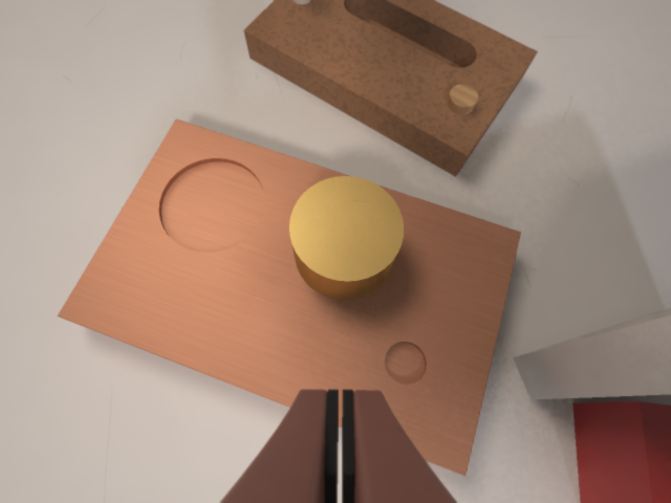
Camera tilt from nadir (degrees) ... 20
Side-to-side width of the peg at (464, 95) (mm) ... 15
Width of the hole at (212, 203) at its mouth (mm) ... 52
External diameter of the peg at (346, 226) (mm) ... 47
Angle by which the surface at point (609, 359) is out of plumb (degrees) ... 0
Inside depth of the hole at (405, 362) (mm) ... 4
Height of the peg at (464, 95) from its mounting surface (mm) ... 6
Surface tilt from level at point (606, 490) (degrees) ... 90
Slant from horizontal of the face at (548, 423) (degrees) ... 0
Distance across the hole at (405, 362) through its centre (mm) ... 18
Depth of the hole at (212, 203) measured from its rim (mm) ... 4
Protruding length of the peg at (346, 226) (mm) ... 31
